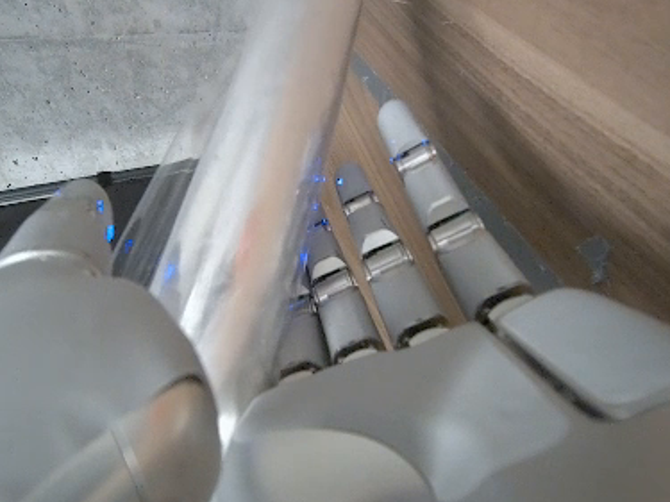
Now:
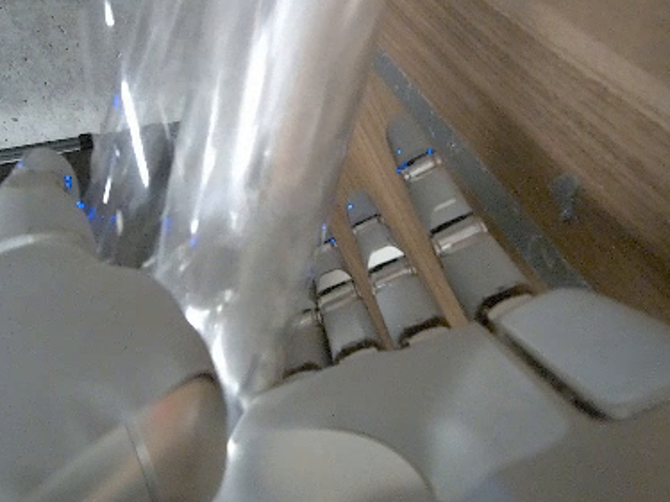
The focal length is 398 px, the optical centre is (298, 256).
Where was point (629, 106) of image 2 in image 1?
[662, 175]
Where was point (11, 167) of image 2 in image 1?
[37, 201]
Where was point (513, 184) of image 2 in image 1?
[539, 242]
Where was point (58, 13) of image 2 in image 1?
[80, 59]
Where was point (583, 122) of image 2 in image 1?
[612, 187]
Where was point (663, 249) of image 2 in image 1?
out of view
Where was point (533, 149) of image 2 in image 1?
[559, 208]
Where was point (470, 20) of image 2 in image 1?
[490, 78]
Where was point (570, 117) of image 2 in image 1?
[598, 180]
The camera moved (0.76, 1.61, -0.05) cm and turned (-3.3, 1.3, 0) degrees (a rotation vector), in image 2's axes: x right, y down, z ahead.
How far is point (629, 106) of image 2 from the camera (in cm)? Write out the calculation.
Match in image 1: (662, 175)
Lens distortion: small, but non-square pixels can throw off triangulation
Estimated depth ≈ 15.4 cm
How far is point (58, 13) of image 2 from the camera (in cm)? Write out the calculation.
Match in image 1: (80, 59)
Lens distortion: small, but non-square pixels can throw off triangulation
Estimated depth ≈ 61.3 cm
